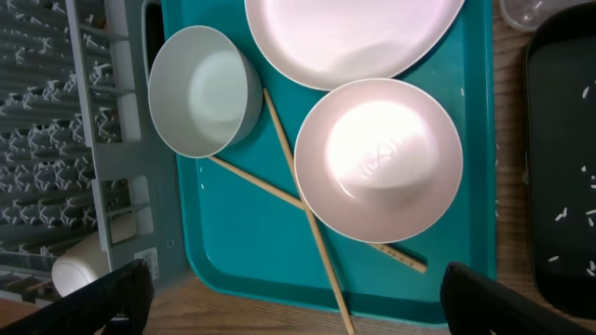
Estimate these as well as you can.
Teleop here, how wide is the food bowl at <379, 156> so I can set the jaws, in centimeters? Maybe 12 centimeters.
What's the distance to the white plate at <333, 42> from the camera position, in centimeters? Depth: 26 centimeters.
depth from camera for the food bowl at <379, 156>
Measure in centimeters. 26 centimeters or so.
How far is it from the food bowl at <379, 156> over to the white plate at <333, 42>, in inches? Just about 4 inches.
